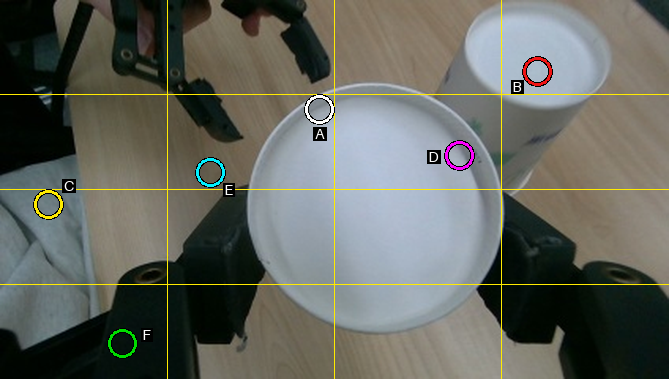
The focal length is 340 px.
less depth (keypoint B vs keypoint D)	Keypoint D.
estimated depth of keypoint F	0.053 m.
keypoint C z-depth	0.325 m.
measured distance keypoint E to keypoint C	0.158 m.
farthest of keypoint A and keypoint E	Keypoint E.
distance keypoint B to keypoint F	0.169 m.
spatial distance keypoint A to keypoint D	0.035 m.
